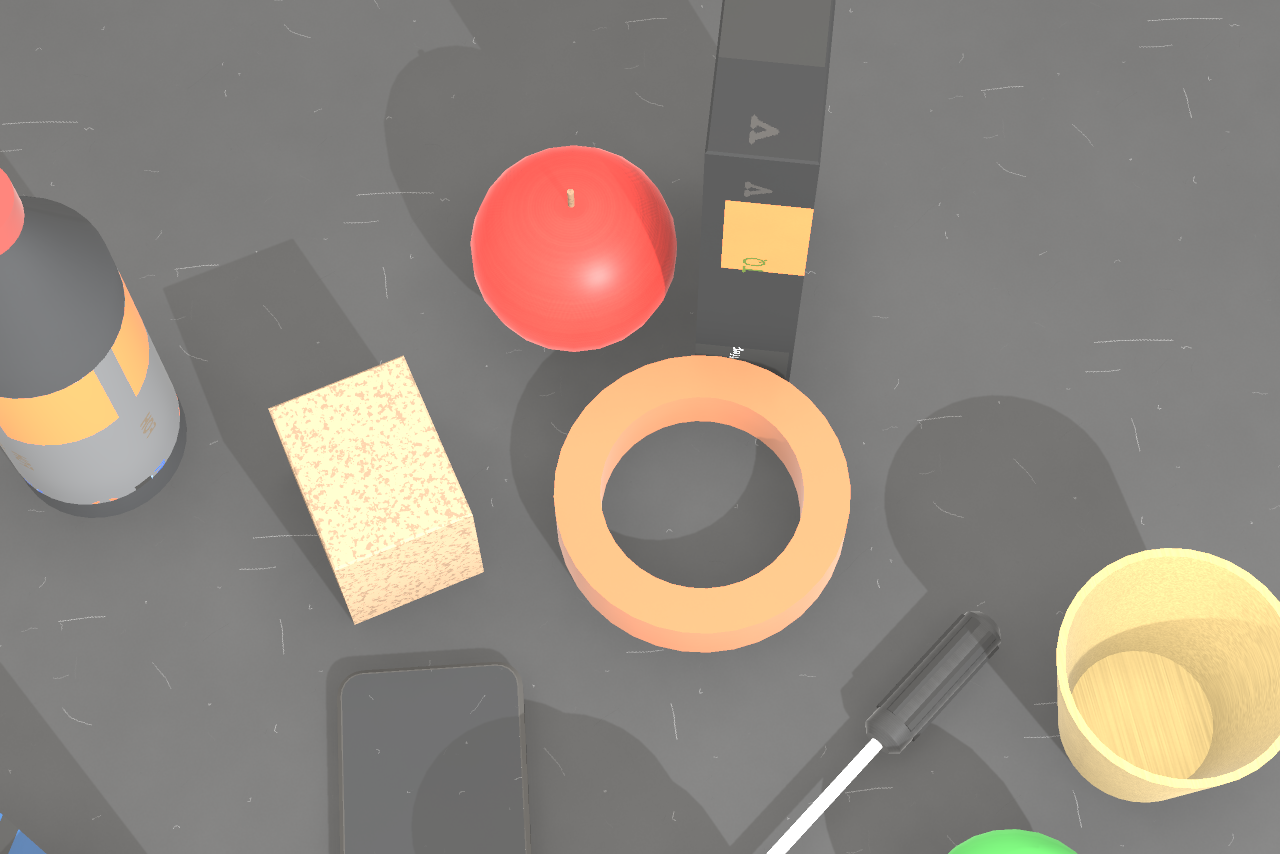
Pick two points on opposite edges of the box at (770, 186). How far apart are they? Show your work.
Physical size ≈ 3.7 cm
Opposite edges: (703, 180), (815, 191)
Size in pixels = √((815 - 703)² + (191 - 180)²) = 113 px
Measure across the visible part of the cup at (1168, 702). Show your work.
Physical size ≈ 8.5 cm
Opposite edges: (1168, 548), (1168, 798)
Size in pixels = 798 - 548 = 250 px
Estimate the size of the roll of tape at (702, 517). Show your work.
Physical size ≈ 11.3 cm
Opposite edges: (702, 356), (702, 651)
Size in pixels = 651 - 356 = 295 px
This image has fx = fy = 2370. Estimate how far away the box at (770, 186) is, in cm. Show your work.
Depth = focal length × physical size / size in pixels = 2370 × 3.7 / 113 = 77.6 cm
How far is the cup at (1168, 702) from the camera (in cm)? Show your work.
Depth = focal length × physical size / size in pixels = 2370 × 8.5 / 250 = 80.6 cm
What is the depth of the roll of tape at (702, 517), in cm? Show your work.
Depth = focal length × physical size / size in pixels = 2370 × 11.3 / 295 = 90.8 cm
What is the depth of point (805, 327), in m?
0.933
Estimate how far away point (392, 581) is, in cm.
86.2
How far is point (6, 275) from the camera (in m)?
0.752
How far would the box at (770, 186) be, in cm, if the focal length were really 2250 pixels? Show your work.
Depth = focal length × physical size / size in pixels = 2250 × 3.7 / 113 = 73.7 cm
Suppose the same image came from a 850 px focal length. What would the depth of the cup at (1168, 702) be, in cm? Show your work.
Depth = focal length × physical size / size in pixels = 850 × 8.5 / 250 = 28.9 cm
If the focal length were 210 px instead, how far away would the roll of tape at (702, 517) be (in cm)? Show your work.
Depth = focal length × physical size / size in pixels = 210 × 11.3 / 295 = 8.0 cm
